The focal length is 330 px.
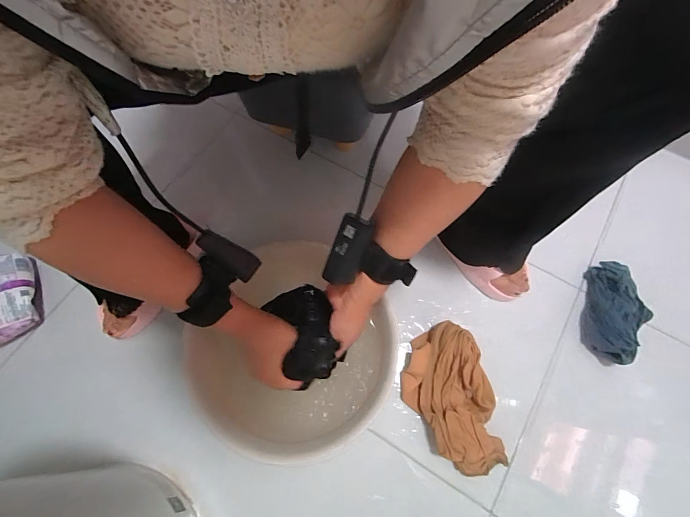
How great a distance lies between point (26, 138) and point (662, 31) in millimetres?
442

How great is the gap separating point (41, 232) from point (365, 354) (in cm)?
39.7

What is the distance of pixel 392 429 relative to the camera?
0.531 metres

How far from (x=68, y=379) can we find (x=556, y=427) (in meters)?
0.832

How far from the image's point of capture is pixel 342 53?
20.1 centimetres

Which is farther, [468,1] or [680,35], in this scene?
[680,35]

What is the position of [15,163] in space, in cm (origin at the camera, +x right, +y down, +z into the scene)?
(-20.9, -6.0, 21.0)

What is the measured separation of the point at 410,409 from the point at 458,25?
53.8 cm

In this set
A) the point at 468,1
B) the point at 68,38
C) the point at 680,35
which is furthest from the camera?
the point at 680,35

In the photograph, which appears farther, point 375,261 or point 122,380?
point 122,380

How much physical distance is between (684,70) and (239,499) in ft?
2.323

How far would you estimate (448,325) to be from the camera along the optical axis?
0.543m

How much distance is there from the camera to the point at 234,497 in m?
0.518

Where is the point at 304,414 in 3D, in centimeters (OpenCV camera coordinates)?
(-5.9, 22.5, 47.7)

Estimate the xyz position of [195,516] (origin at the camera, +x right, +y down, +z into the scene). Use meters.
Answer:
(-0.224, 0.388, 0.497)

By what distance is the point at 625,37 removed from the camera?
10.25 inches

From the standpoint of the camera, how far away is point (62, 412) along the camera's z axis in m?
0.572

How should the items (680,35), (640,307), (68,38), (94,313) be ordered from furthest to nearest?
(94,313) > (640,307) > (680,35) > (68,38)

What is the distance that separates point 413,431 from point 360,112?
1.824 feet

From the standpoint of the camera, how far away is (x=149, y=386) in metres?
0.578

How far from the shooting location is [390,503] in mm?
497

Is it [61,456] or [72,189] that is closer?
[72,189]

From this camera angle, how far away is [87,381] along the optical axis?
589 mm
